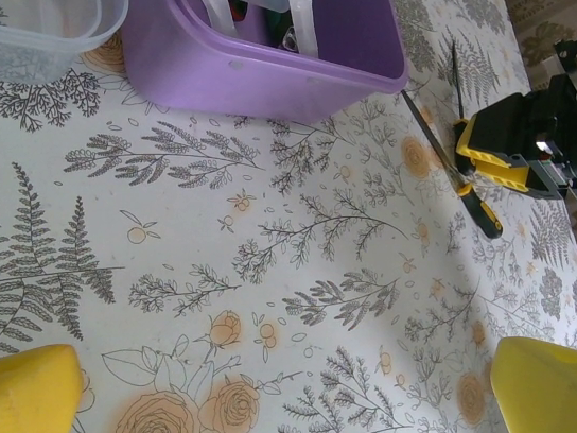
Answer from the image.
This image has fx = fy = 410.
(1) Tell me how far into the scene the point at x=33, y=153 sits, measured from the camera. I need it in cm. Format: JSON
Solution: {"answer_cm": 17.4}
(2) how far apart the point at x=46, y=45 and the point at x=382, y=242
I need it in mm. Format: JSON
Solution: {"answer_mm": 242}
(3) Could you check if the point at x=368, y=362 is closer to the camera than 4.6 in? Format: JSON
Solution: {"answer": false}
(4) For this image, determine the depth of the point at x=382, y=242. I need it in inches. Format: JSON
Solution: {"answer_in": 12.1}
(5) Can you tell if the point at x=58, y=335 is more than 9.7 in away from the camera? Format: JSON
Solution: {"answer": false}
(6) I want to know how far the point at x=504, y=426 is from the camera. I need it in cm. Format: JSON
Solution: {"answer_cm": 35.4}
